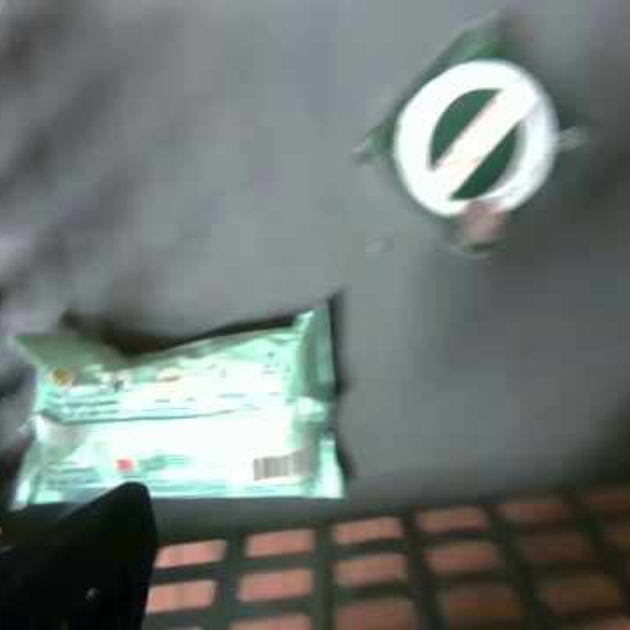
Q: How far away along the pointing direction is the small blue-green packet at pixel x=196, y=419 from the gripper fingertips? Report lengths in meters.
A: Something like 0.111 meters.
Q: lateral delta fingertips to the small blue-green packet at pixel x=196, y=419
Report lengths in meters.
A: It's 0.078 meters left.
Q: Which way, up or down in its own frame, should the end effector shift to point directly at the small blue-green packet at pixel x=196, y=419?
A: It's down in the gripper's frame.
